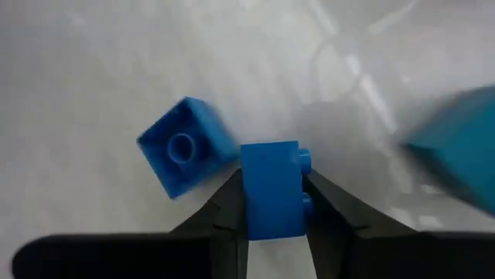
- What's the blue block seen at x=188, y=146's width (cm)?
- 3.8 cm
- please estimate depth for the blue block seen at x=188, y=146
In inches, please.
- 4.6 in
